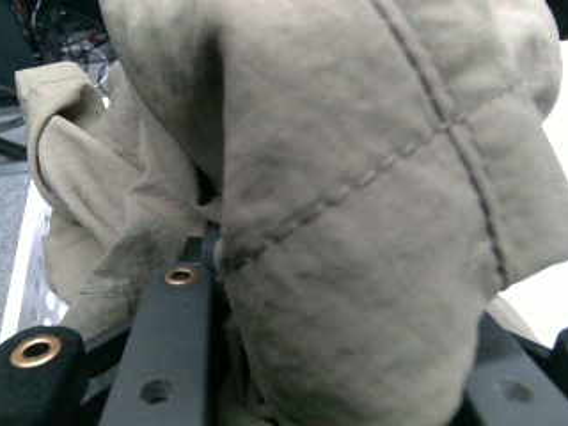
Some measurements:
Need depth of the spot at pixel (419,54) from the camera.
Around 5.4 cm.
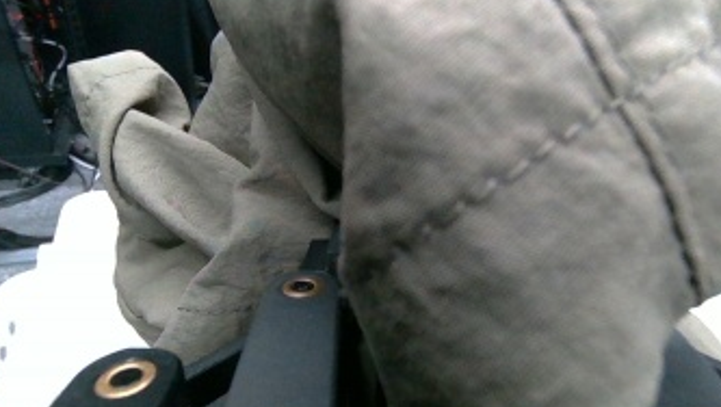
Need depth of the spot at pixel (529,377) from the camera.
Around 5.4 cm.
